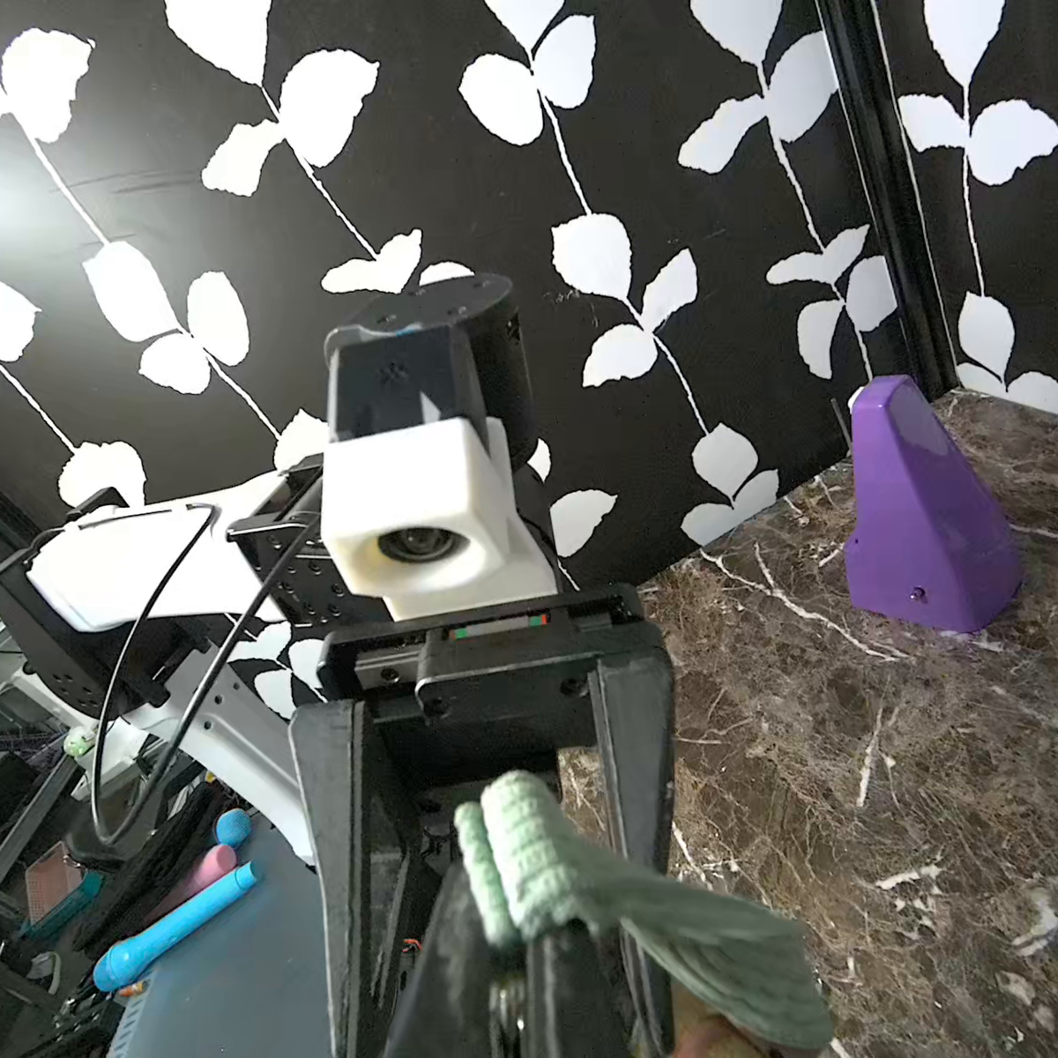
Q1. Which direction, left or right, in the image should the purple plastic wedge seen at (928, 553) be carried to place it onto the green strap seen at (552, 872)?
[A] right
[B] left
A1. B

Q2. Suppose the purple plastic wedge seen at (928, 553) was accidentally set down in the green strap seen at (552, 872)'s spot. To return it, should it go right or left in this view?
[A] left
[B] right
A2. B

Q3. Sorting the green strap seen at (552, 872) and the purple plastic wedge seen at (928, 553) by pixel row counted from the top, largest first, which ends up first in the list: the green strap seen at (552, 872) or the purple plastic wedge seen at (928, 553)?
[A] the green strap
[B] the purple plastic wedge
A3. A

